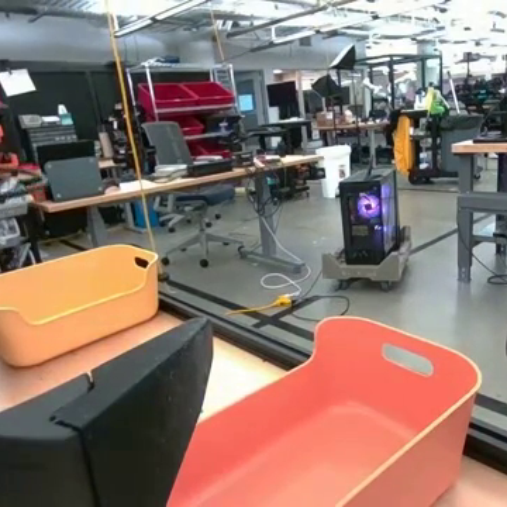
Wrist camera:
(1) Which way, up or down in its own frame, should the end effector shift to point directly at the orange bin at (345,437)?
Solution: Go down.
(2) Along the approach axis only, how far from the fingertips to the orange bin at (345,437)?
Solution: 183 millimeters from the fingertips.
